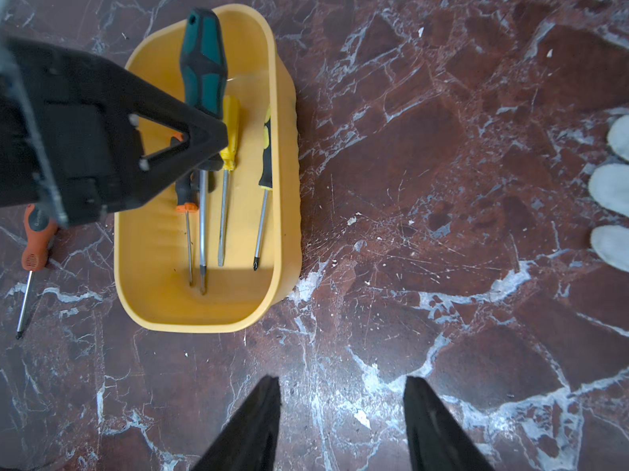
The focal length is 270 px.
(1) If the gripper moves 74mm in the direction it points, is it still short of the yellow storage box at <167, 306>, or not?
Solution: yes
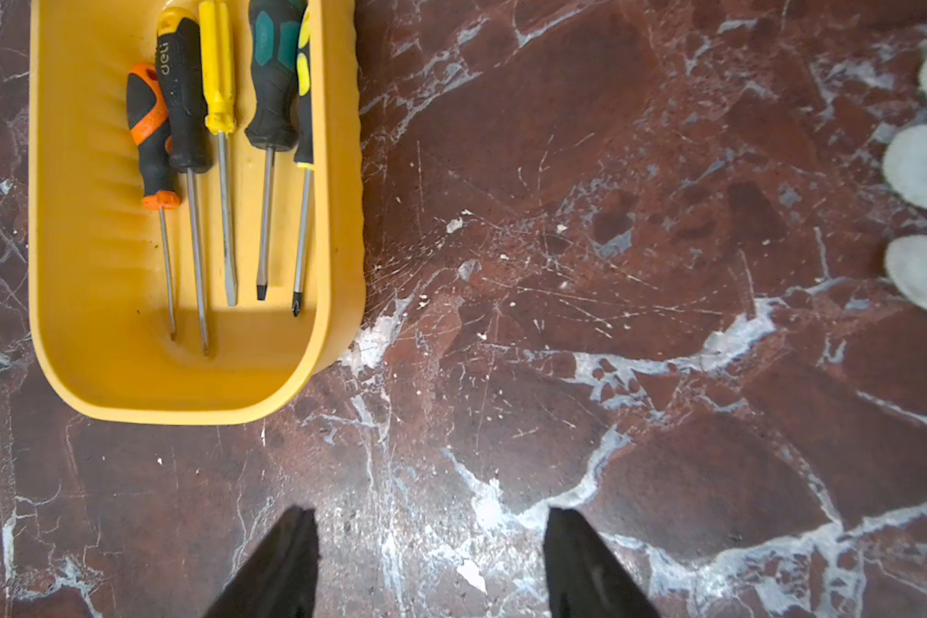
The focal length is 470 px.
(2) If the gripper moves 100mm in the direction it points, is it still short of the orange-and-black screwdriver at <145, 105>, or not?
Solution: yes
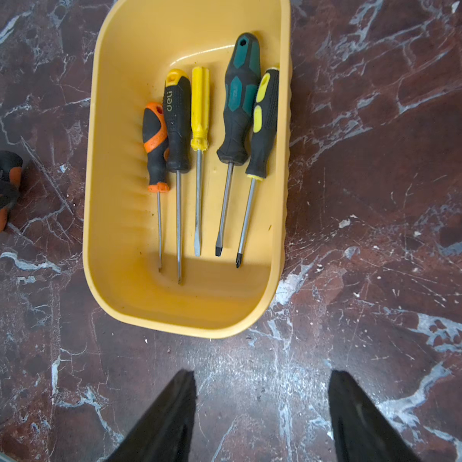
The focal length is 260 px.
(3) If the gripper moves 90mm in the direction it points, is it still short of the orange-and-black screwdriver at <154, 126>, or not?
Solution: yes
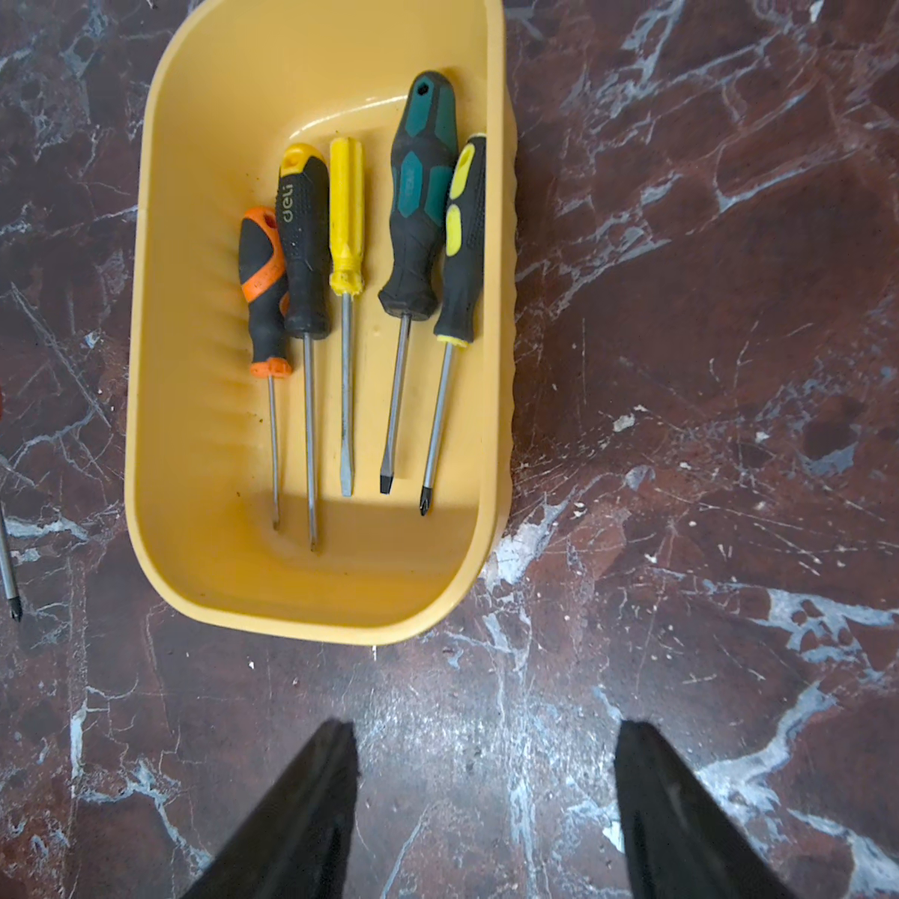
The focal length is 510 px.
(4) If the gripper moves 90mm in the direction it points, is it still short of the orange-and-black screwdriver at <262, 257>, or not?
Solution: yes
